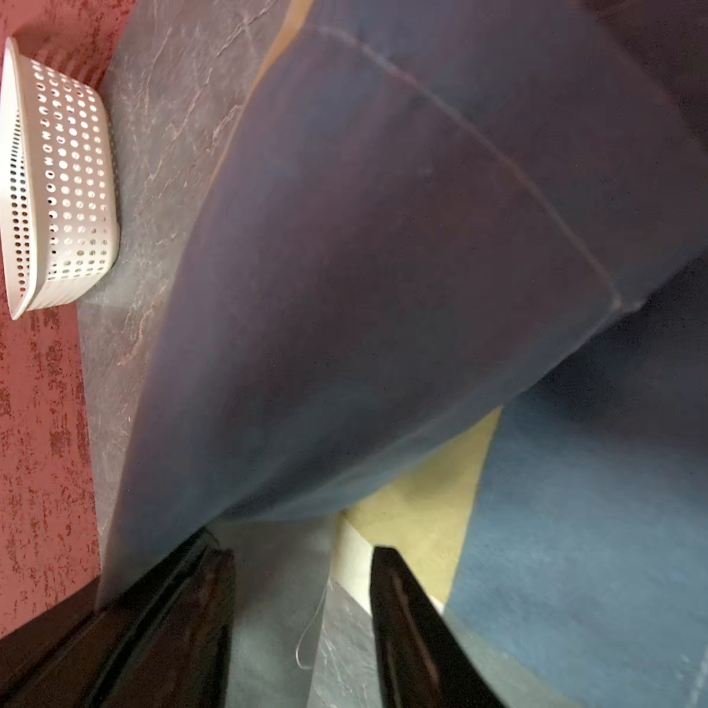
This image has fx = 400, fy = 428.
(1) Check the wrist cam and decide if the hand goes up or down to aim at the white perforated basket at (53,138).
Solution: Up.
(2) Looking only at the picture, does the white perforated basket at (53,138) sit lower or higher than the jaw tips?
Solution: Higher.
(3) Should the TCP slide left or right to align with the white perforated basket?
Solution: Left.
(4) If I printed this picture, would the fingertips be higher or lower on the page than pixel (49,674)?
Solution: Higher.
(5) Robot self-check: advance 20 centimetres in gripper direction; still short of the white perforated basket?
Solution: Yep.
